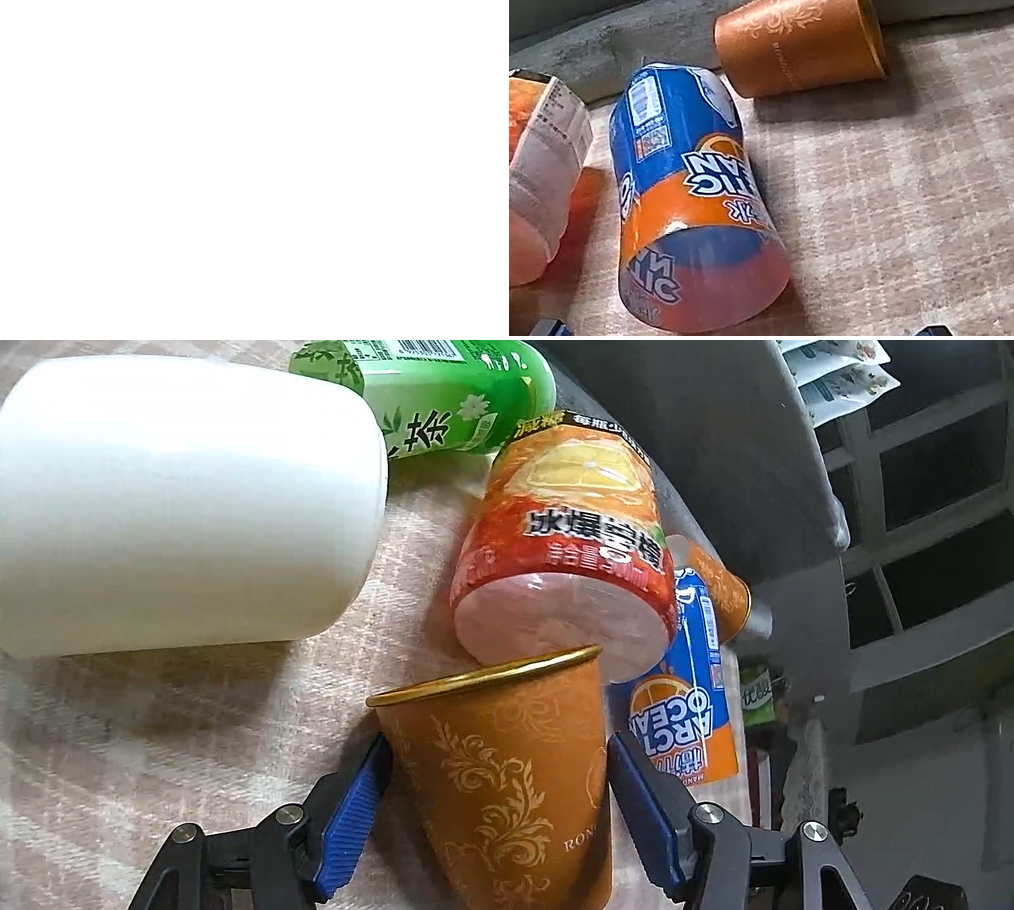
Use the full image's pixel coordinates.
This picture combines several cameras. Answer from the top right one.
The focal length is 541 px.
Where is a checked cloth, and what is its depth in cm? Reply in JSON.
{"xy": [997, 207], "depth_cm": 21.5}
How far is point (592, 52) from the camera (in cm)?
35.7
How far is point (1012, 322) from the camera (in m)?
0.177
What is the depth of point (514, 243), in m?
0.237
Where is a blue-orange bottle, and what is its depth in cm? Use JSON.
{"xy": [692, 207], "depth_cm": 18.6}
